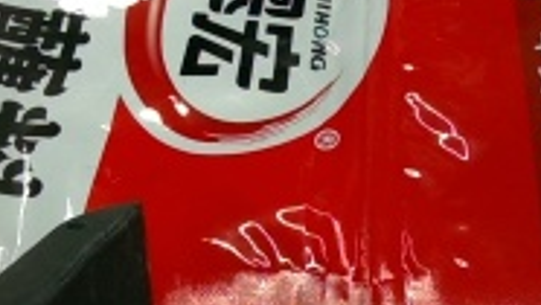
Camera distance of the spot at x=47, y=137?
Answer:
~14.2 cm
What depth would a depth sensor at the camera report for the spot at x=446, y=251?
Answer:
~10.9 cm
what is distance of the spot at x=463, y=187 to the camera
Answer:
~11.5 cm
